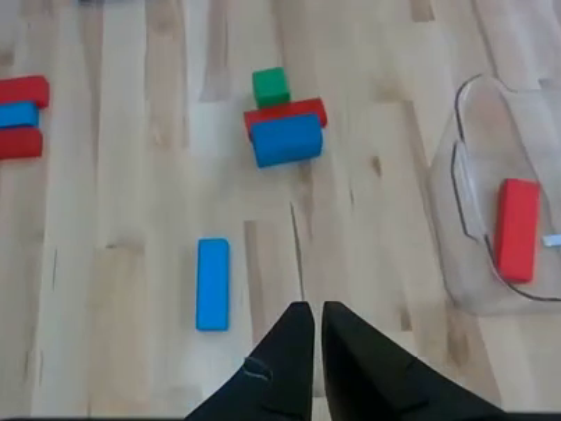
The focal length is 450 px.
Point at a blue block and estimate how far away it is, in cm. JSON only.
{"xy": [210, 246], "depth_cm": 37.9}
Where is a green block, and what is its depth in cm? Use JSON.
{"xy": [270, 78], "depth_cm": 41.6}
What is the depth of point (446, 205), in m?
0.406
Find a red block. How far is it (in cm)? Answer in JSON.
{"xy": [7, 91], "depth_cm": 42.7}
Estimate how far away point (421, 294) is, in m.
0.380
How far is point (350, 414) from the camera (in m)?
0.082
